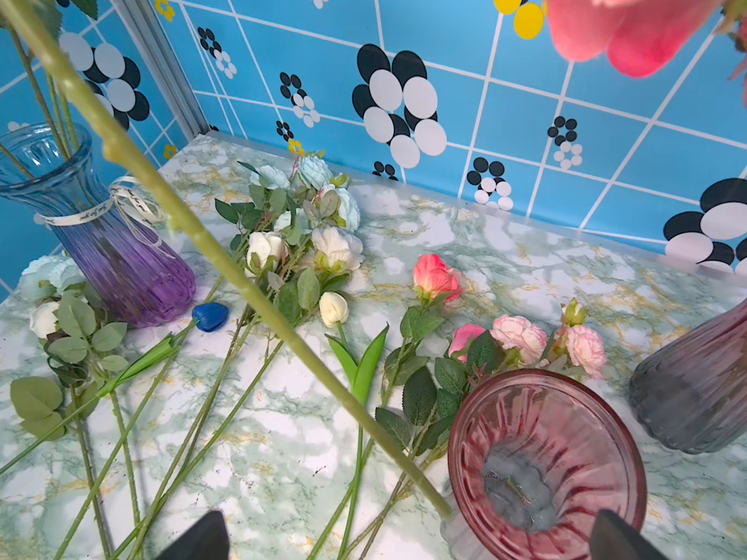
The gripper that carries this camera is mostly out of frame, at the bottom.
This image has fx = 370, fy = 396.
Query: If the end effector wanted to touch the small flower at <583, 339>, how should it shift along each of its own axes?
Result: You'd move 19.7 centimeters to the right, 11.0 centimeters down and 29.2 centimeters forward.
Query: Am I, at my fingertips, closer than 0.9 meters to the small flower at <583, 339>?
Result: yes
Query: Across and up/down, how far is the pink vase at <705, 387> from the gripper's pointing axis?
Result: The sideways and vertical offset from the gripper's axis to the pink vase at <705, 387> is 27.1 centimeters to the right and 11.1 centimeters down.
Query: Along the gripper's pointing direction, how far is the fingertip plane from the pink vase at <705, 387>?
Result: 21.1 centimeters ahead.
